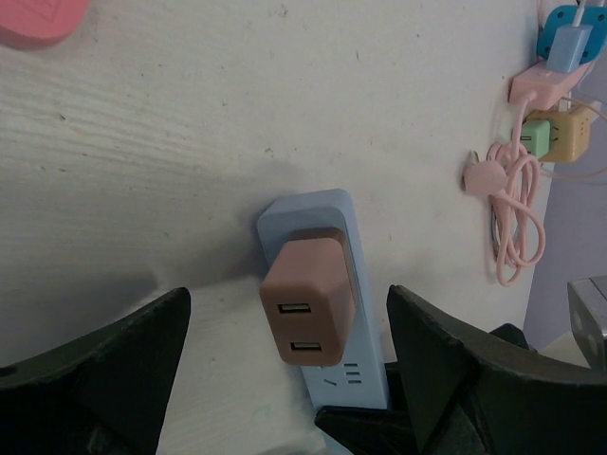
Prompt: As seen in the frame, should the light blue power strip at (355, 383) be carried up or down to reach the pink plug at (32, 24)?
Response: up

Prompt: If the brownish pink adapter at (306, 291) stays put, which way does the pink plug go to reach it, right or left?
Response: right

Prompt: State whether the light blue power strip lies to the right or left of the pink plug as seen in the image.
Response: right

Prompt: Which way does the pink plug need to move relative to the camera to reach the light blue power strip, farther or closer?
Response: farther

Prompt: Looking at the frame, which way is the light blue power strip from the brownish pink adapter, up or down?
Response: down

